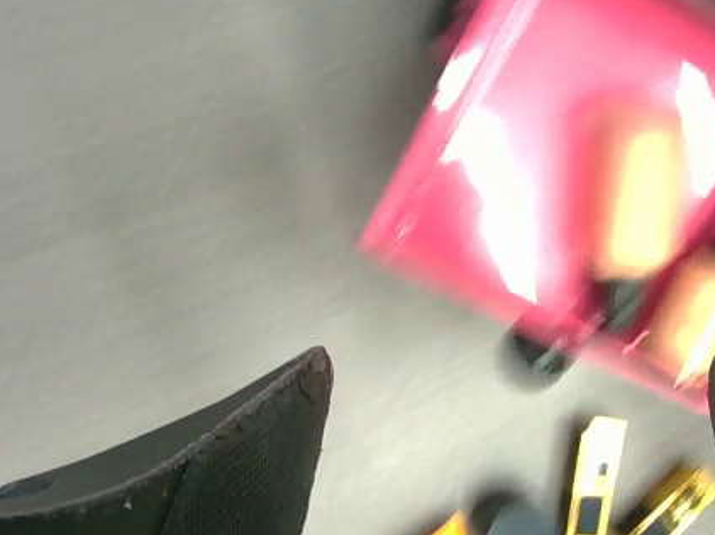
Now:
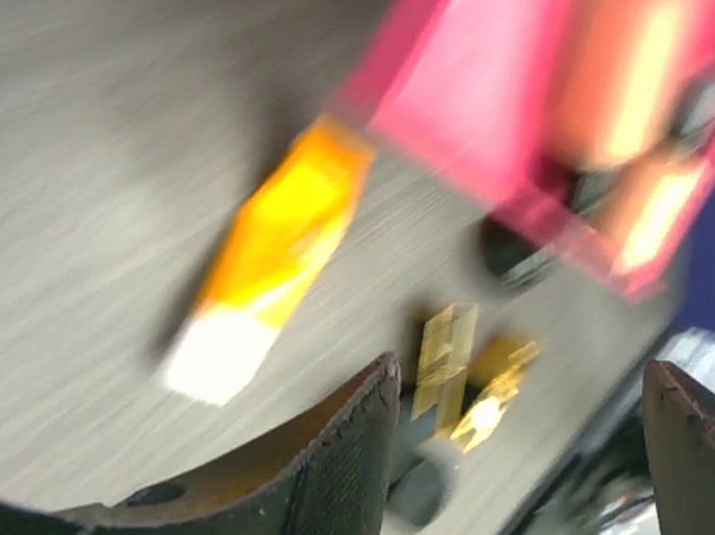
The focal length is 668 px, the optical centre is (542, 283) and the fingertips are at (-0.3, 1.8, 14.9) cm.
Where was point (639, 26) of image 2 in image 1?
[621, 151]
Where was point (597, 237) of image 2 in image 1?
[641, 347]
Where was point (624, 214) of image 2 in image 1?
[670, 321]
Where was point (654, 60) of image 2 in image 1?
[645, 175]
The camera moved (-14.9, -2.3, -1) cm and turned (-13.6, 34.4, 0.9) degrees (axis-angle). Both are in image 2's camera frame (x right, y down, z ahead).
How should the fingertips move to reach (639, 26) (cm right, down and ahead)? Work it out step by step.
Same point in image 1: (621, 151)
Lens distortion: small
Corrected for the turn = (621, 151) rotated by (13.6, -34.4, -0.9) degrees = (173, -58)
Shift in x = 173 - 639 = -466 px
Pixels from centre = 173 - 542 = -369 px
Depth = (focal length * move right - pixels from centre * move ahead) / shift = (668 * (-14.9) - (-369) * (-1)) / (-466) = (-9953.2 - 369) / (-466) = -10322.2 / (-466) = 22.2 cm
Right of the camera = (x - centre x) * depth / focal length = (639 - 542) * 22.2 / 668 = 3.2 cm
Down from the camera = (y - centre y) * depth / focal length = (26 - 283) * 22.2 / 668 = -8.5 cm
Offset = (right, down, depth) - fingertips = (3.2, -8.5, 22.2) - (-0.3, 1.8, 14.9) = (3.5, -10.3, 7.3) cm
Between the fingers? no
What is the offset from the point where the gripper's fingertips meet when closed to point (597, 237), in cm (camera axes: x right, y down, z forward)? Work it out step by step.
Same point in image 1: (641, 347)
Lens distortion: small
Corrected for the turn = (641, 347) rotated by (13.6, -34.4, -0.9) degrees = (213, 183)
Shift in x = 213 - 597 = -384 px
Pixels from centre = 213 - 542 = -329 px
Depth = (focal length * move right - pixels from centre * move ahead) / shift = (668 * (-14.9) - (-329) * (-1)) / (-384) = (-9953.2 - 329) / (-384) = -10282.2 / (-384) = 26.8 cm
Right of the camera = (x - centre x) * depth / focal length = (597 - 542) * 26.8 / 668 = 2.2 cm
Down from the camera = (y - centre y) * depth / focal length = (237 - 283) * 26.8 / 668 = -1.8 cm
Offset = (right, down, depth) - fingertips = (2.2, -1.8, 26.8) - (-0.3, 1.8, 14.9) = (2.5, -3.6, 11.9) cm
Between the fingers? no
